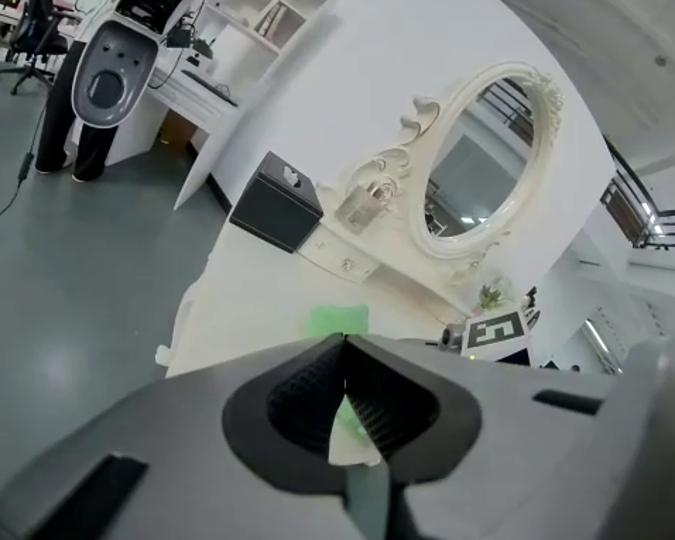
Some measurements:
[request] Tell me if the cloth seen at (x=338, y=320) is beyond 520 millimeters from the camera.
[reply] No.
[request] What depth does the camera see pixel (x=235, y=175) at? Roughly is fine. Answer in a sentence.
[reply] The estimated depth of pixel (x=235, y=175) from the camera is 1550 millimeters.
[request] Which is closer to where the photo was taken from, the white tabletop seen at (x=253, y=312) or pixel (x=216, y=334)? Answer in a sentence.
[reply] Of the white tabletop seen at (x=253, y=312) and pixel (x=216, y=334), the lower depth value goes to pixel (x=216, y=334).
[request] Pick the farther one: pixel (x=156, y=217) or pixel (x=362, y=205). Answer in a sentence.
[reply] Of pixel (x=156, y=217) and pixel (x=362, y=205), the one sitting further away is pixel (x=156, y=217).
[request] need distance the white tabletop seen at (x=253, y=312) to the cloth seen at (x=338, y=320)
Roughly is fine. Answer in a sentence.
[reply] The estimated distance from the cloth seen at (x=338, y=320) to the white tabletop seen at (x=253, y=312) is 96 millimeters.
